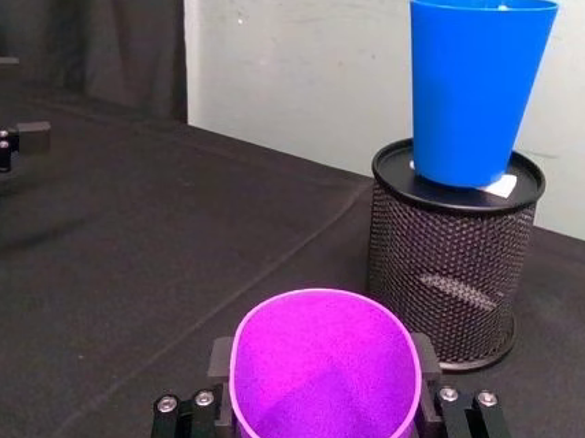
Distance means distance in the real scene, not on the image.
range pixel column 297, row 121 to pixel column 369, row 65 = 16.7 centimetres
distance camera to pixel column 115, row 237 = 39.5 centimetres
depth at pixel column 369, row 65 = 78.2 centimetres
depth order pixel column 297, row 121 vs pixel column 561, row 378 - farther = Pixel column 297, row 121
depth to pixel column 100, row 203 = 44.3 centimetres
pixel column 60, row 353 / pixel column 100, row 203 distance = 18.1 centimetres
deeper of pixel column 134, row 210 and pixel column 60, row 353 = Pixel column 134, row 210
